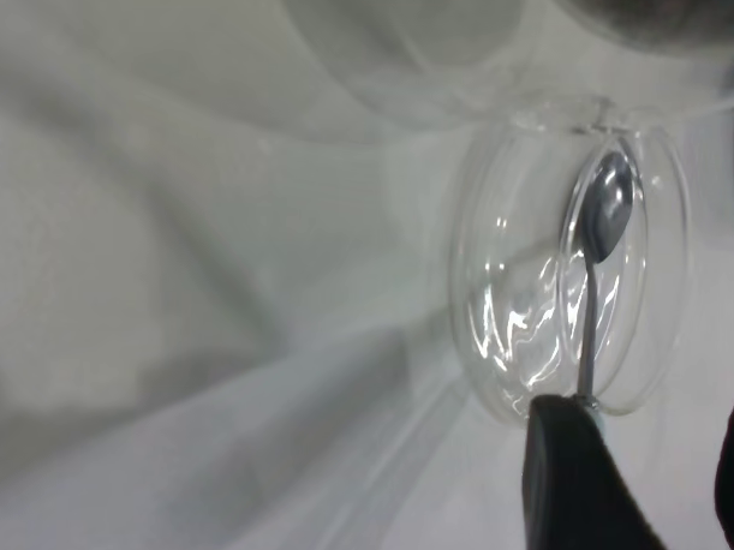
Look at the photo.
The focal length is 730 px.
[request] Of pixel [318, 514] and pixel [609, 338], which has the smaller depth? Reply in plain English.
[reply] Weighing pixel [318, 514] against pixel [609, 338] for camera distance, the nearer is pixel [318, 514].
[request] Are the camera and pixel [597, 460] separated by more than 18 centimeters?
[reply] No.
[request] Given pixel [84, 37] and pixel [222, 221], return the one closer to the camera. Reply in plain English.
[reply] Between pixel [84, 37] and pixel [222, 221], the one closer to the camera is pixel [84, 37].
